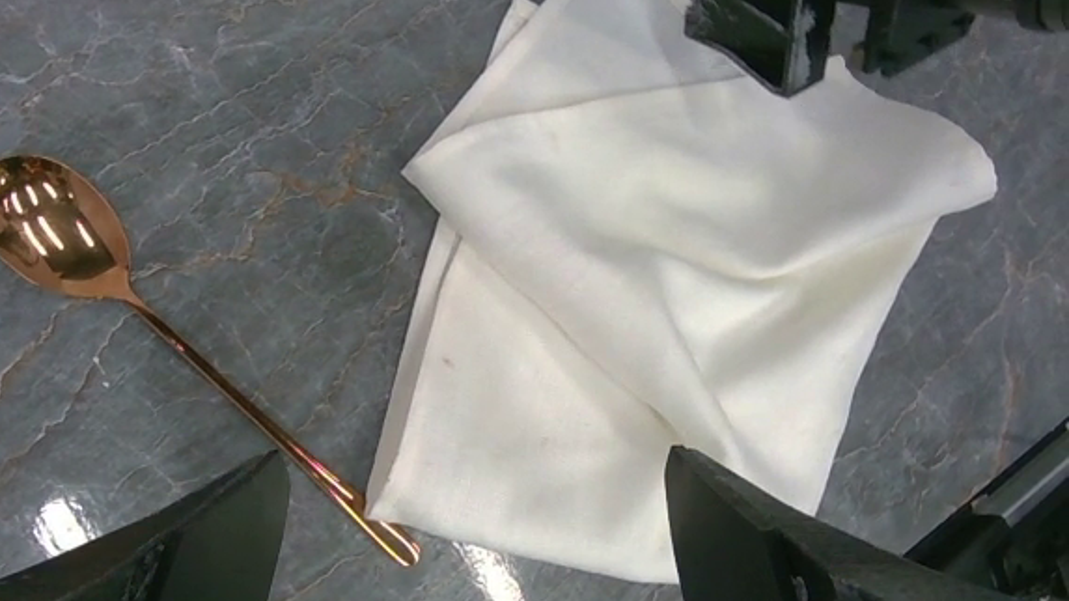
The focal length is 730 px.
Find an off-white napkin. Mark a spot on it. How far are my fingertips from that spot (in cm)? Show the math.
Where the fingertips would meet: at (474, 467), depth ≈ 14.9 cm
Off-white napkin: at (672, 252), depth ≈ 35.9 cm
Forward = object depth - fingertip depth = 35.9 - 14.9 = 21.0 cm
Right of the fingertips ≈ 9.5 cm
Down from the fingertips ≈ -7.9 cm
Distance = √(forward² + right² + down²) = √(21.0² + 9.5² + (-7.9)²) = 24.4 cm
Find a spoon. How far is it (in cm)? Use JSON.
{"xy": [43, 215], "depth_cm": 24.0}
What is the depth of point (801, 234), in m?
0.37
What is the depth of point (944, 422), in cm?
43.0
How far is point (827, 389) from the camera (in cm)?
34.8
